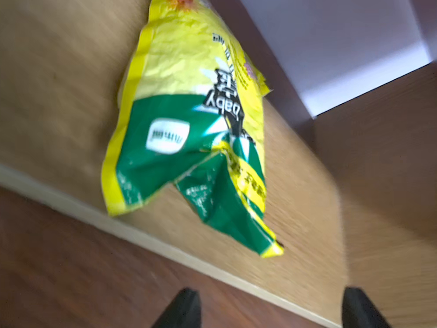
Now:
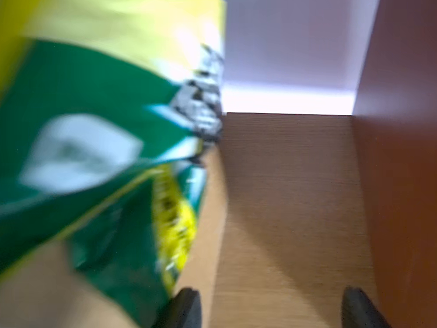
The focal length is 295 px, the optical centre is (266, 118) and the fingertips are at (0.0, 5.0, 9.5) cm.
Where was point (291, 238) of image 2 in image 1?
[402, 197]
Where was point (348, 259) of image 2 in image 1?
out of view
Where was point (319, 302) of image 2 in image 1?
out of view
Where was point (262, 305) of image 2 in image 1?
[393, 261]
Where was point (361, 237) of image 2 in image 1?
out of view
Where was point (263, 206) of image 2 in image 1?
[369, 178]
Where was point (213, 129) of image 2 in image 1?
[234, 110]
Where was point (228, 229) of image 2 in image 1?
[344, 208]
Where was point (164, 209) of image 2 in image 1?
[233, 168]
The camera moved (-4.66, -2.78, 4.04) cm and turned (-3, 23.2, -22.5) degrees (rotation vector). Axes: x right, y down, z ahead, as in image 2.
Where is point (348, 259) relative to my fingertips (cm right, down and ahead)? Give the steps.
In image 1: out of view, so can't triangulate
Depth ~ 27.0 cm
Right of the camera ~ 7.5 cm
Down from the camera ~ 12.0 cm
Offset = (right, down, depth) - fingertips = (7.5, 12.0, 27.0) - (0.0, 5.0, 9.5) = (7.5, 7.0, 17.5) cm
Would closing now pinch that exact spot? no
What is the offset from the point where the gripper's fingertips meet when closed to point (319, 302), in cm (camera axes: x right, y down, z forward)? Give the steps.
In image 1: out of view, so can't triangulate
Depth ~ 25.1 cm
Right of the camera ~ 4.5 cm
Down from the camera ~ 14.7 cm
Offset = (right, down, depth) - fingertips = (4.5, 14.7, 25.1) - (0.0, 5.0, 9.5) = (4.5, 9.7, 15.6) cm
Would closing now pinch that exact spot? no
